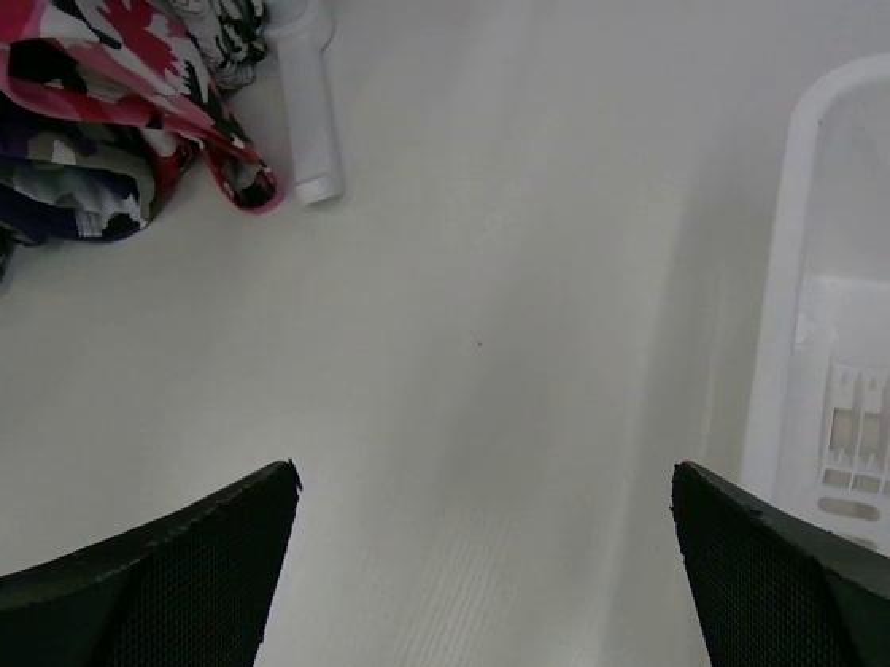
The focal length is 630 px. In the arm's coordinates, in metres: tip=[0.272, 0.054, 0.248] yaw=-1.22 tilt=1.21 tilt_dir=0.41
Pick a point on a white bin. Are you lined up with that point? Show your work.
White bin: at (874, 427)
Going straight down, the gripper lands at: (546, 548)
Error right in the picture ≈ 0.186 m
Error up in the picture ≈ 0.061 m
Picture right, in the arm's axes = (cos(yaw), sin(yaw)) = (cos(-1.22), sin(-1.22)) = (0.344, -0.939)
Picture up, in the arm's axes = (-sin(yaw), cos(yaw)) = (0.939, 0.344)
Move = error right * picture right + error up * picture up = 0.186 * (0.344, -0.939) + 0.061 * (0.939, 0.344) = (0.121, -0.154) m
New position = tip + move = (0.272, 0.054) + (0.121, -0.154) = (0.393, -0.100) m
Distance to move = sqrt(0.121^2 + (-0.154)^2) = 0.196 m
Lined up (within 0.02 m)? 0.196 >= 0.02, so no
